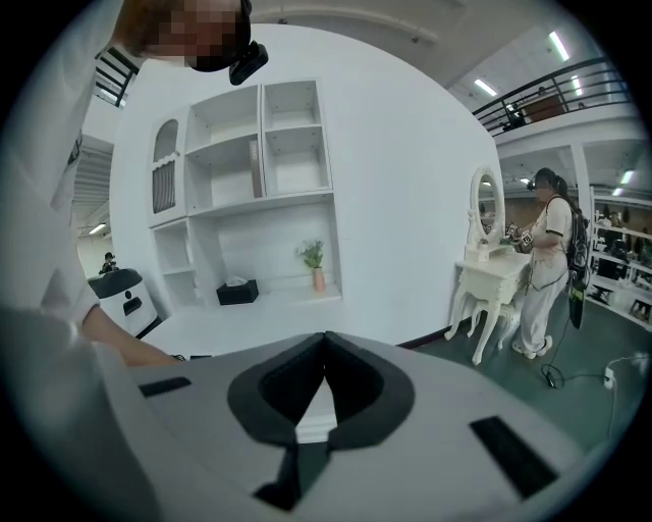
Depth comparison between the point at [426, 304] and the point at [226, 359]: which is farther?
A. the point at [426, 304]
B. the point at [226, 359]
A
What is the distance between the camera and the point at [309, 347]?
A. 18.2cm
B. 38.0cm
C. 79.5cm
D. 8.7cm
D
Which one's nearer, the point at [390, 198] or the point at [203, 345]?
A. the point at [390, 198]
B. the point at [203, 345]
B
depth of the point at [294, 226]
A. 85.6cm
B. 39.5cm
A
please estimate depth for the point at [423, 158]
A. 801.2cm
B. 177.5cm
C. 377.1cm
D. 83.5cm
D
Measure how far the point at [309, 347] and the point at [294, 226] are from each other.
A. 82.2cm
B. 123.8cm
A
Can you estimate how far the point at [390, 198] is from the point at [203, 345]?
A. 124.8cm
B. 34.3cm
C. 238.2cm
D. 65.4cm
A
